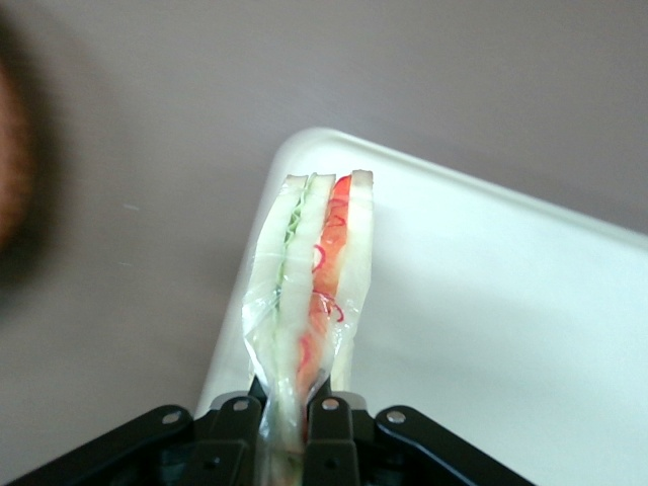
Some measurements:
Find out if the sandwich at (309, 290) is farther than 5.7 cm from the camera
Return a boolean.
True
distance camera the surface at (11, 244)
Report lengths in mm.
294 mm
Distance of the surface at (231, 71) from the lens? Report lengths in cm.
27.3 cm
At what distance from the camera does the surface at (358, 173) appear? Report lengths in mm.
180 mm
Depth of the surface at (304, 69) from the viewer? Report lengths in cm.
27.0 cm
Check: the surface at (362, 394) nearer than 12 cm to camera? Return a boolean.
False
